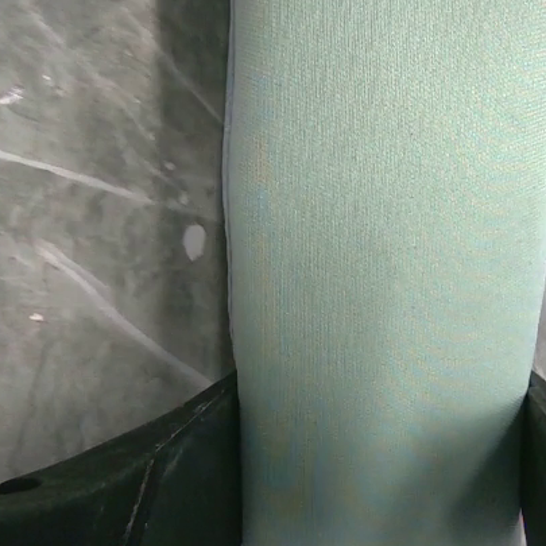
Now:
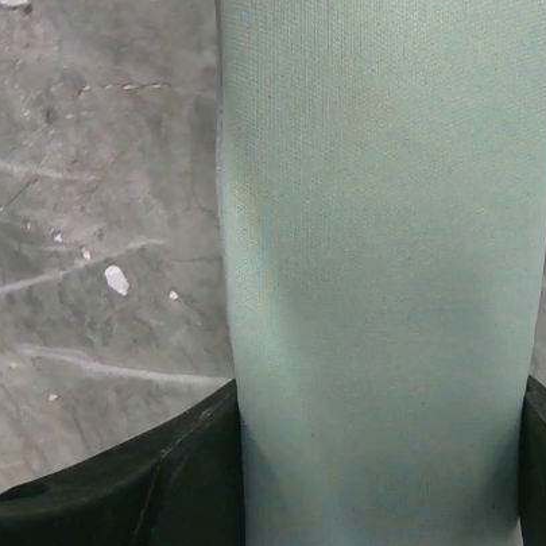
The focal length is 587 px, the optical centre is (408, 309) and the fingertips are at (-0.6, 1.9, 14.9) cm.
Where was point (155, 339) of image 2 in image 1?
[189, 318]
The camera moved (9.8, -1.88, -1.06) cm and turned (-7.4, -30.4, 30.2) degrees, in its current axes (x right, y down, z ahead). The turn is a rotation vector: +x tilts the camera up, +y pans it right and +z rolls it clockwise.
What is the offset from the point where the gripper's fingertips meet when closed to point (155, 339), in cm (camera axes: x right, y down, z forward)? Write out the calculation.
In image 1: (189, 318)
Lens distortion: small
Without the rotation = (189, 318) rotated by (7.4, 30.4, -30.2) degrees = (510, 269)
Shift in x = 510 - 155 = 355 px
Pixels from centre = 510 - 408 = 102 px
Depth = (focal length · move right - pixels from centre · move ahead) / shift = (587 · 9.8 - 102 · (-1.06)) / 355 = (5752.6 - (-108.12)) / 355 = 5860.72 / 355 = 16.5 cm
Right of the camera = (x - centre x) · depth / focal length = (155 - 408) · 16.5 / 587 = -7.1 cm
Down from the camera = (y - centre y) · depth / focal length = (339 - 309) · 16.5 / 587 = 0.8 cm
From the fingertips = (right, down, depth) - fingertips = (-7.1, 0.8, 16.5) - (-0.6, 1.9, 14.9) = (-6.5, -1.1, 1.6) cm
If I closed now, would that point be between the fingertips? no
